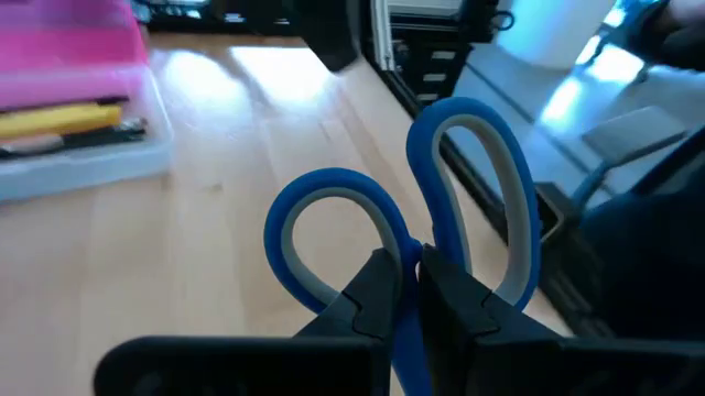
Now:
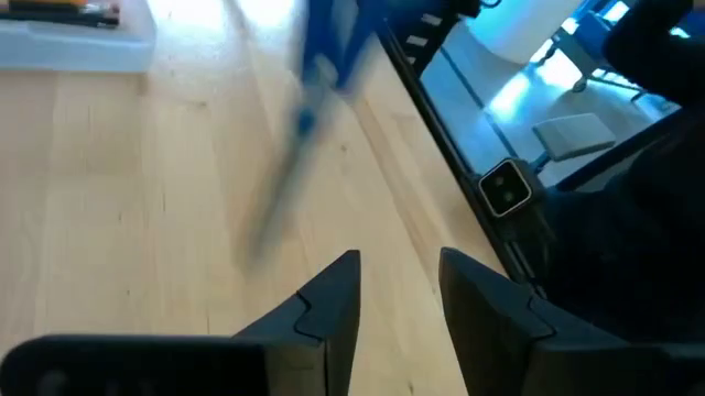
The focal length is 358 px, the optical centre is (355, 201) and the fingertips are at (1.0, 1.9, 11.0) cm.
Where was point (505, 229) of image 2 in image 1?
[550, 259]
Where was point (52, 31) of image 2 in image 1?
[89, 154]
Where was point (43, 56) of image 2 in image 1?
[82, 176]
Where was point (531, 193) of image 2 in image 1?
[563, 218]
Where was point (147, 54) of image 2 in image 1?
[168, 154]
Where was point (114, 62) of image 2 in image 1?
[141, 167]
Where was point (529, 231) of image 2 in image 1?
[572, 258]
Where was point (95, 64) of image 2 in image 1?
[125, 172]
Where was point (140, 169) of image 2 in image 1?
[163, 258]
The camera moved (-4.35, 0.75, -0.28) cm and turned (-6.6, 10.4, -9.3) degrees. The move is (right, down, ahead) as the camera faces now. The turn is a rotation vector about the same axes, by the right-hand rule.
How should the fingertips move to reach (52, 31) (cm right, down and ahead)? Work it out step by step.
Match in image 1: (89, 154)
Lens distortion: small
With the camera's turn undone = (89, 154) rotated by (6.6, -10.4, 9.3) degrees = (-22, 41)
Shift in x = -22 - 52 = -74 px
Pixels from centre = -22 - 355 = -377 px
Depth = (focal length · move right - pixels from centre · move ahead) / shift = (358 · (-4.35) - (-377) · (-0.28)) / (-74) = (-1557.3 - 105.56) / (-74) = -1662.86 / (-74) = 22.5 cm
Right of the camera ≈ -19.3 cm
Down from the camera ≈ -10.9 cm
Offset = (right, down, depth) - fingertips = (-19.3, -10.9, 22.5) - (1.0, 1.9, 11.0) = (-20.3, -12.8, 11.5) cm
Between the fingers? no
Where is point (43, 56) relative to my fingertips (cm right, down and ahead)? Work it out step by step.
Match in image 1: (82, 176)
Lens distortion: small
With the camera's turn undone = (82, 176) rotated by (6.6, -10.4, 9.3) degrees = (-34, 66)
Shift in x = -34 - 43 = -77 px
Pixels from centre = -34 - 355 = -389 px
Depth = (focal length · move right - pixels from centre · move ahead) / shift = (358 · (-4.35) - (-389) · (-0.28)) / (-77) = (-1557.3 - 108.92) / (-77) = -1666.22 / (-77) = 21.6 cm
Right of the camera ≈ -19.1 cm
Down from the camera ≈ -8.9 cm
Offset = (right, down, depth) - fingertips = (-19.1, -8.9, 21.6) - (1.0, 1.9, 11.0) = (-20.1, -10.8, 10.6) cm
Between the fingers? no
